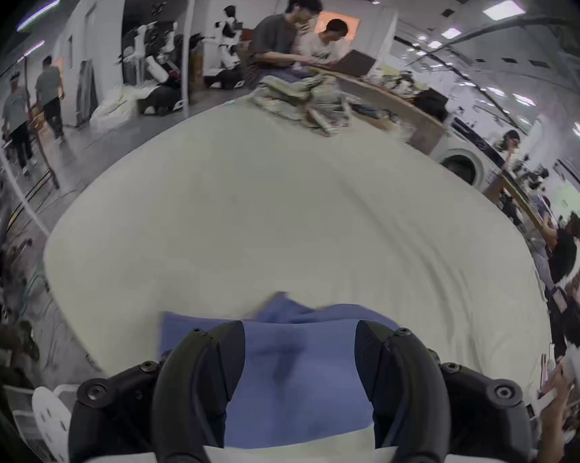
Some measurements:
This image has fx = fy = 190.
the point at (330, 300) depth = 23.9 cm
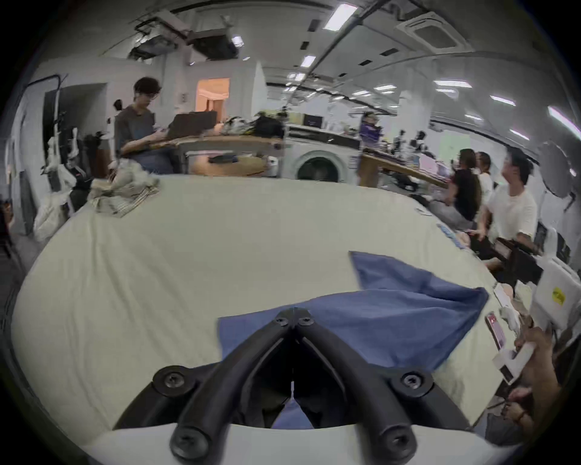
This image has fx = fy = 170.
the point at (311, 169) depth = 125.4 cm
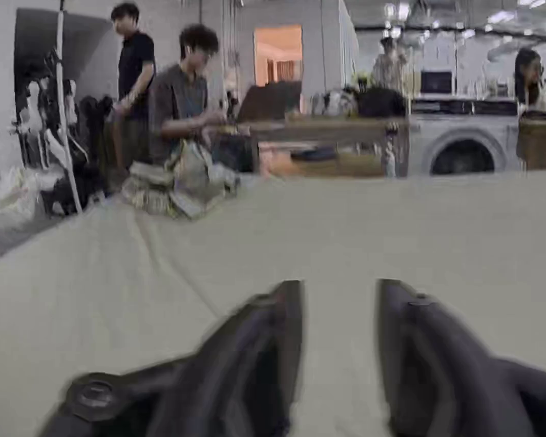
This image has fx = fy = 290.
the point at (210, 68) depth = 549.1 cm
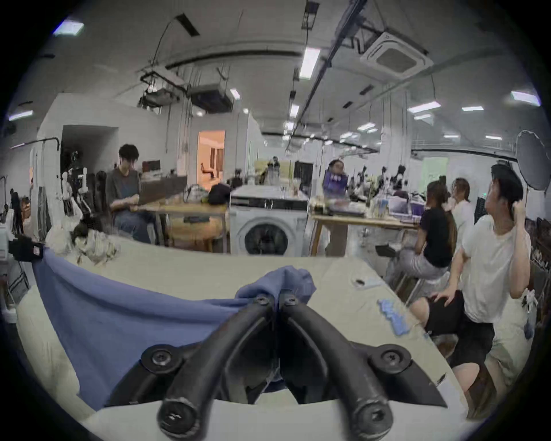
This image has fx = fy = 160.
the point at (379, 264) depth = 185.6 cm
